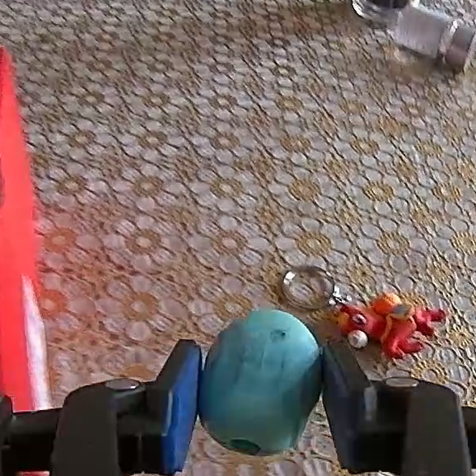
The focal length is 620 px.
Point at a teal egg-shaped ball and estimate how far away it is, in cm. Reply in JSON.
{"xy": [259, 385], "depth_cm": 13.3}
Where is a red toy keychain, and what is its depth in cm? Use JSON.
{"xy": [388, 322], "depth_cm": 30.8}
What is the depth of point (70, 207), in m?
0.36
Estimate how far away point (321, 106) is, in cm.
46.0
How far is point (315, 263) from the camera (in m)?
0.35
